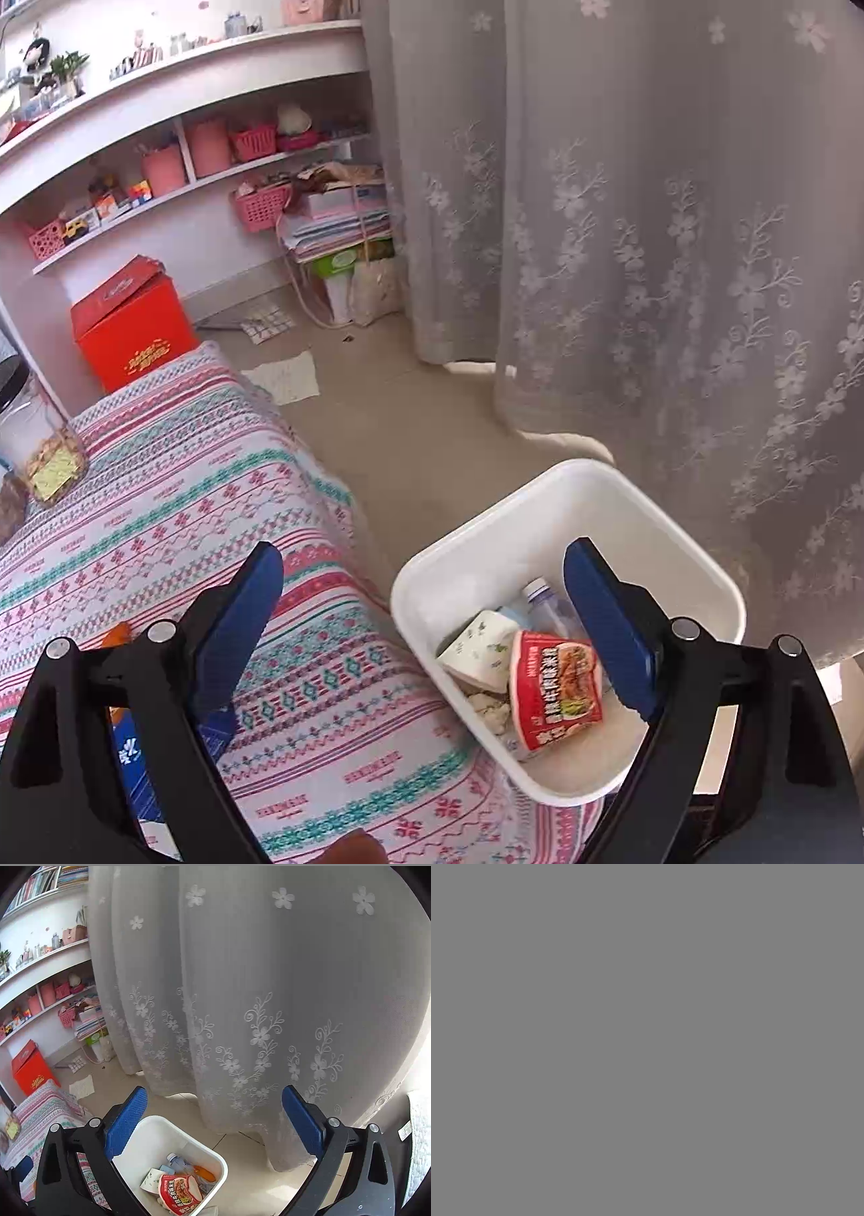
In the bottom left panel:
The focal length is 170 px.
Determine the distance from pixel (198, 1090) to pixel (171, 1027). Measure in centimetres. about 20 centimetres
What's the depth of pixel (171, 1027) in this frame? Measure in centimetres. about 48 centimetres
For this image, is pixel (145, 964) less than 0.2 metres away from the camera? nope
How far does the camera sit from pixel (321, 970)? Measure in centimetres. about 18 centimetres
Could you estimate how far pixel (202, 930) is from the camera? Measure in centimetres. about 20 centimetres
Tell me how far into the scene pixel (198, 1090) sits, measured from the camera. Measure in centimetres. about 42 centimetres
